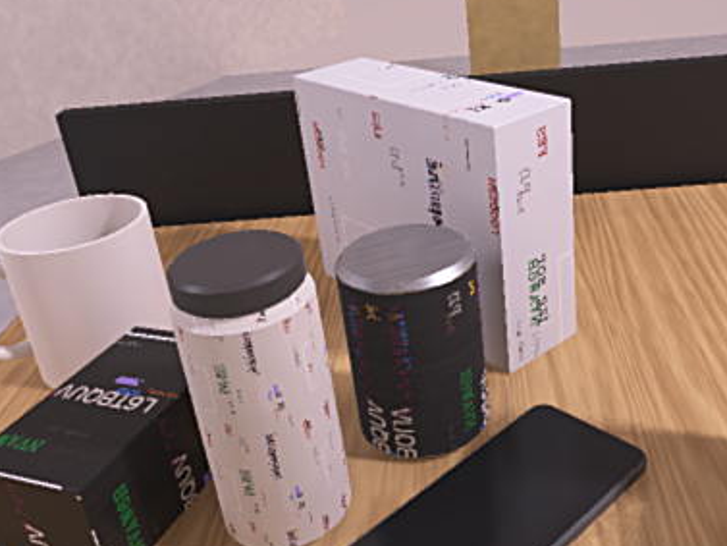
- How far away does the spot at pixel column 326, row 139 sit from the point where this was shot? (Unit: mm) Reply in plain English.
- The spot at pixel column 326, row 139 sits 580 millimeters from the camera.
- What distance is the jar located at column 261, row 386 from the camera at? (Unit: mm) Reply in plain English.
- In this image, the depth of the jar located at column 261, row 386 is roughly 357 millimeters.
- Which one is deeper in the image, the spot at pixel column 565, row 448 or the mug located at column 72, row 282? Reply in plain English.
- Comparing how far the mug located at column 72, row 282 and the spot at pixel column 565, row 448 are from the camera, the farther is the mug located at column 72, row 282.
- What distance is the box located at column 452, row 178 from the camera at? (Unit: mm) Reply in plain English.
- The range from the camera to the box located at column 452, row 178 is 478 millimeters.
